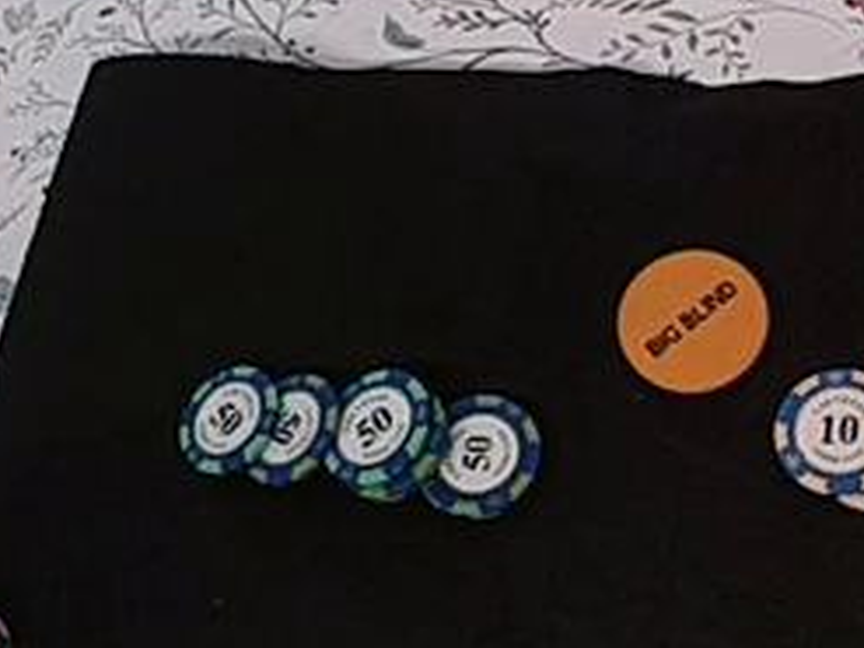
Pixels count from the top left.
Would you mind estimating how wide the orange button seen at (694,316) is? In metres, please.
~0.048 m
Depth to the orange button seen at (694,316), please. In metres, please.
~0.367 m
